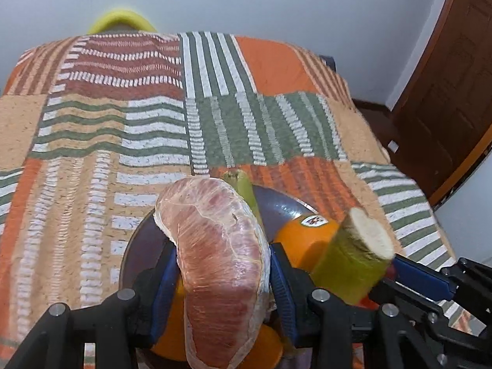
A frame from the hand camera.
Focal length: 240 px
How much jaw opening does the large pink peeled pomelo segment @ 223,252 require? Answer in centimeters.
4.1

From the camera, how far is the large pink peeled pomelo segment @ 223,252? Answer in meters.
0.103

